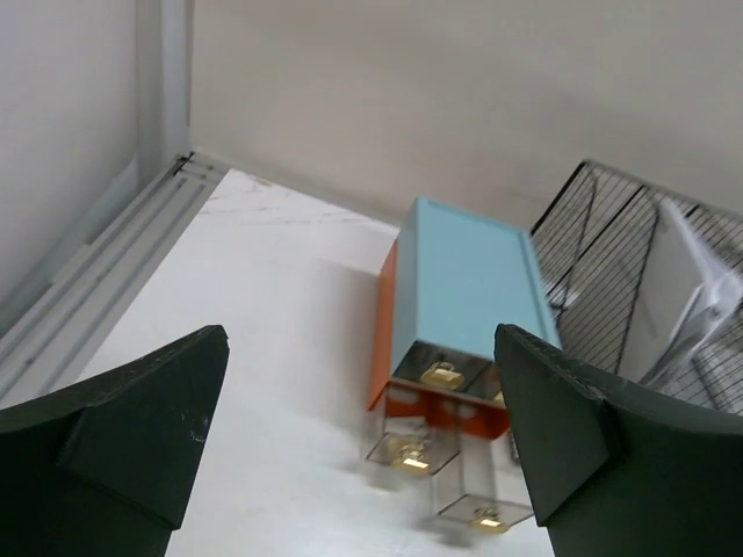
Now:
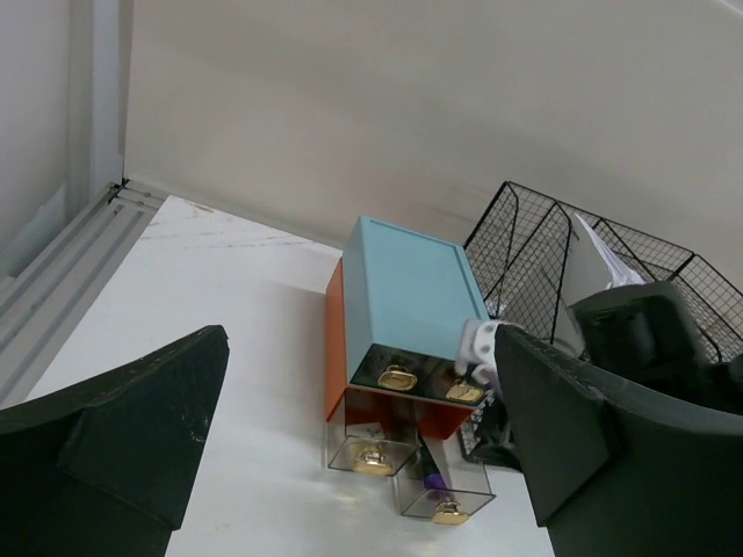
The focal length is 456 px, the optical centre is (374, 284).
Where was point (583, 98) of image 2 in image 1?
[689, 62]
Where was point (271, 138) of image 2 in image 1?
[331, 111]
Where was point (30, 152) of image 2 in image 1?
[102, 126]
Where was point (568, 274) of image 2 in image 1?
[650, 267]
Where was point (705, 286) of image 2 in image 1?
out of view
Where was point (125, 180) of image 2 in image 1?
[191, 152]
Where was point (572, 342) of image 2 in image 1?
[647, 349]
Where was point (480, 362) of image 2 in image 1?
hidden
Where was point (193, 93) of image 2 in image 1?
[253, 64]
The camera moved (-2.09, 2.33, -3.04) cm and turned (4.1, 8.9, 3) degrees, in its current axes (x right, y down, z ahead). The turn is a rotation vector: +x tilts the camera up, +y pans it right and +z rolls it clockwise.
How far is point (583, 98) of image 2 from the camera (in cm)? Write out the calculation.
Same point in image 1: (689, 62)
Lens distortion: small
With the camera's turn undone = (689, 62) rotated by (-4.1, -8.9, -3) degrees = (577, 105)
Shift in y = 105 - 98 = 7 px, too small to triangulate
Depth ≈ 65.8 cm
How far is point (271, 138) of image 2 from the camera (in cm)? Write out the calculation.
Same point in image 1: (331, 111)
Lens distortion: small
With the camera's turn undone = (331, 111) rotated by (-4.1, -8.9, -3) degrees = (252, 147)
Shift in x = 252 - 271 = -19 px
Pixels from centre = 252 - 374 = -122 px
Depth = (focal length × move right - pixels from centre × move ahead) / shift = (456 × (-2.09) - (-122) × (-3.04)) / (-19) = (-953.04 - 370.88) / (-19) = -1323.92 / (-19) = 69.7 cm
